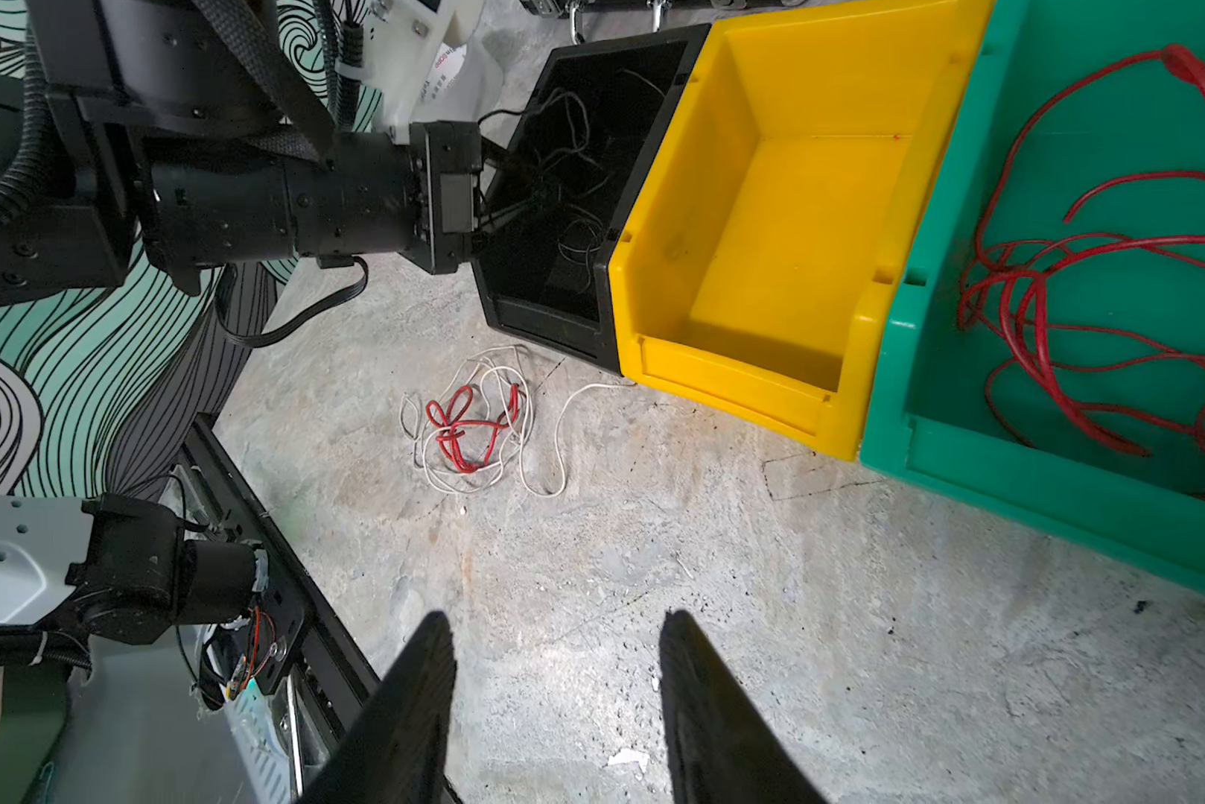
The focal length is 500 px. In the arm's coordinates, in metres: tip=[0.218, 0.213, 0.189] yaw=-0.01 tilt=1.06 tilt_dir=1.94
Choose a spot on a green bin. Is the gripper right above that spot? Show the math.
Green bin: at (1055, 499)
Where the gripper would land: (765, 630)
Offset right in the image ≈ 0.107 m
Offset up in the image ≈ 0.035 m
Image right, in the arm's axes = (cos(yaw), sin(yaw)) = (cos(-0.01), sin(-0.01)) = (1.000, -0.010)
Image up, in the arm's axes = (-sin(yaw), cos(yaw)) = (0.010, 1.000)
Move = offset right × image right + offset up × image up = 0.107 × (1.000, -0.010) + 0.035 × (0.010, 1.000) = (0.107, 0.034) m
Target = tip + move = (0.218, 0.213) + (0.107, 0.034) = (0.325, 0.247) m
Length of the move = √(0.107² + 0.034²) = 0.112 m
Lined up (within 0.02 m)? 0.112 ≥ 0.02, so no
